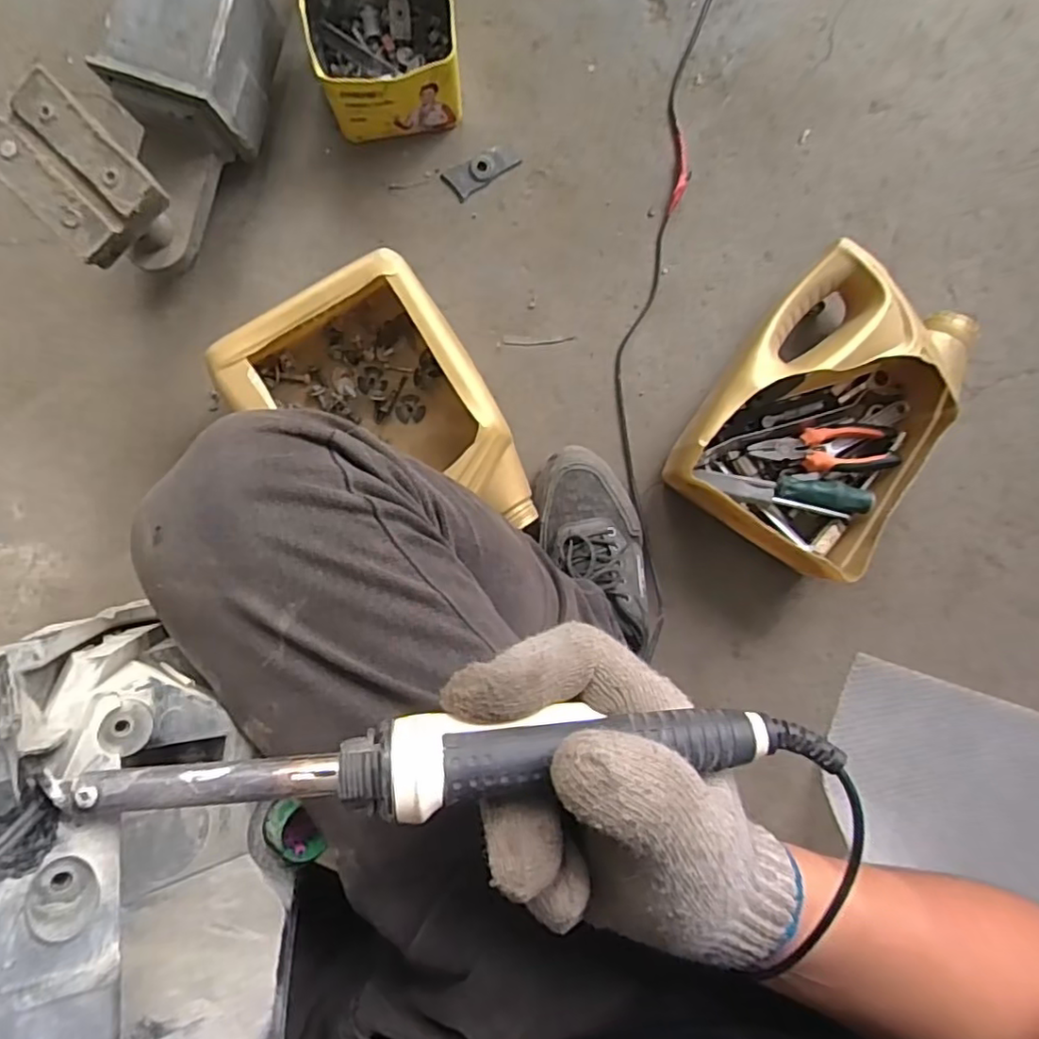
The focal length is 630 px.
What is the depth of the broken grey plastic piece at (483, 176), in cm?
65.9
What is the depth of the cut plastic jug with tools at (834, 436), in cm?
64.3
